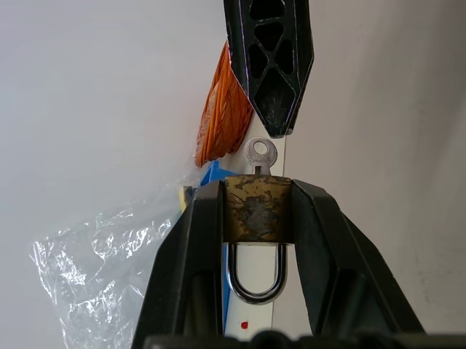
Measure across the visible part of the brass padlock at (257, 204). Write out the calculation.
True size ≈ 2.2 cm
Edge pixels: (257, 242), (258, 175)
Size in pixels = √((258 − 257)² + (242 − 175)²) = 67 px
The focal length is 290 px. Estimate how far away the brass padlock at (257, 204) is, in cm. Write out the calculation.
Depth = focal length × true size ÷ size in pixels = 290 × 2.2 ÷ 67 = 9.5 cm
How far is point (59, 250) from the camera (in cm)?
51.7
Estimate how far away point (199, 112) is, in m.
0.73
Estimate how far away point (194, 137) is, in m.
0.70
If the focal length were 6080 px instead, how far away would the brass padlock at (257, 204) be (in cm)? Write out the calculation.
Depth = focal length × true size ÷ size in pixels = 6080 × 2.2 ÷ 67 = 199.6 cm
